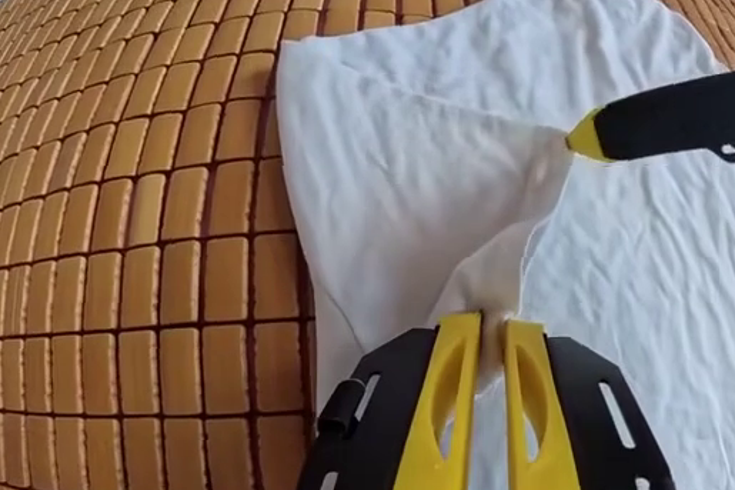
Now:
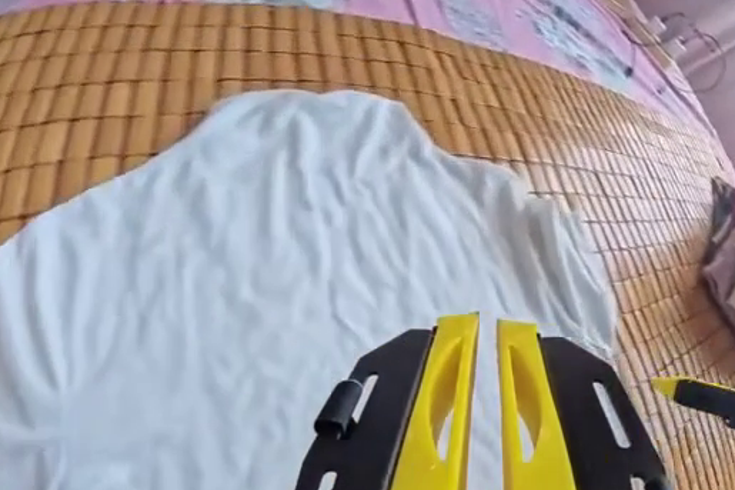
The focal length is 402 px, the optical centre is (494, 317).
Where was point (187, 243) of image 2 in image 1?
[492, 93]
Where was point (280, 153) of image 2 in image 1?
[578, 33]
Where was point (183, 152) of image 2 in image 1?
[476, 15]
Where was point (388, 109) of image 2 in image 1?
[671, 17]
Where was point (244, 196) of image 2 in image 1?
[547, 64]
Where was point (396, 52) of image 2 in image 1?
out of view
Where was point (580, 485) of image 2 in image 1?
on the gripper
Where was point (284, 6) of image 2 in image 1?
out of view
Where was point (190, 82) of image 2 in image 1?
out of view
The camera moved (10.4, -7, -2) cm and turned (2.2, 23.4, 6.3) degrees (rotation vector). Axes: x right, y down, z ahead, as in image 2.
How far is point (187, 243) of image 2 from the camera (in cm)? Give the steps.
In image 1: (492, 93)
Lens distortion: too large to triangulate
Depth by eye ~ 22.8 cm
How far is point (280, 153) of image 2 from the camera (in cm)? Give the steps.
In image 1: (578, 33)
Lens distortion: too large to triangulate
Depth by eye ~ 28.3 cm
